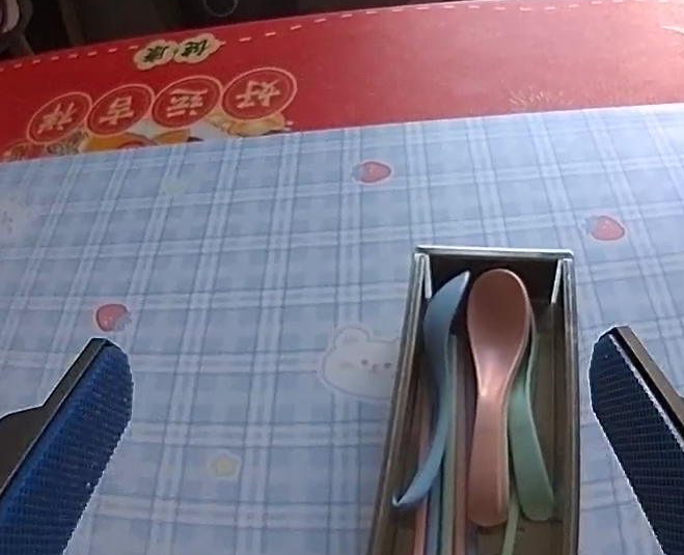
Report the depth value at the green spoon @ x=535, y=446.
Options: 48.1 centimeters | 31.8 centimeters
31.8 centimeters
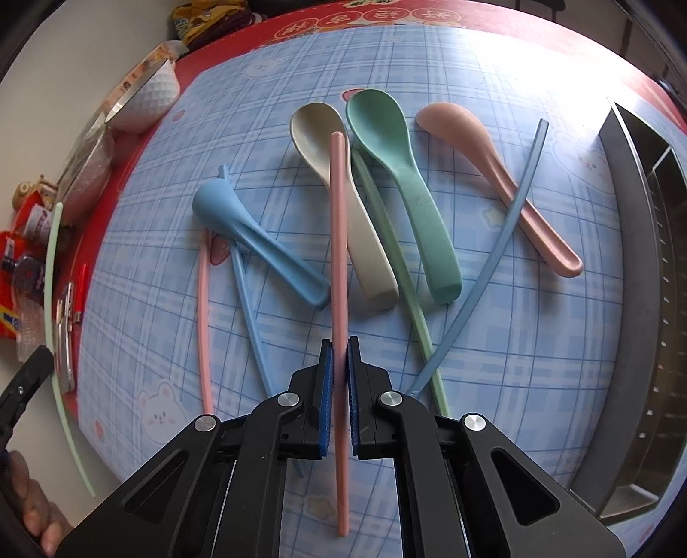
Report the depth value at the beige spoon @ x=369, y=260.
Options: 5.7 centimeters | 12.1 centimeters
12.1 centimeters
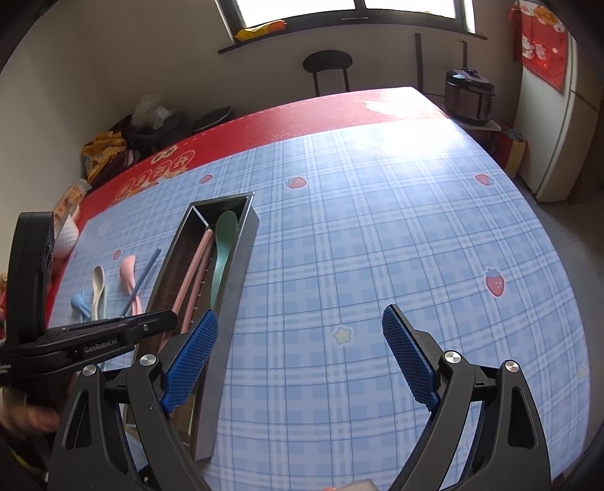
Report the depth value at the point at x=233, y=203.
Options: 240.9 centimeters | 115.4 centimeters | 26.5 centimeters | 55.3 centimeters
26.5 centimeters
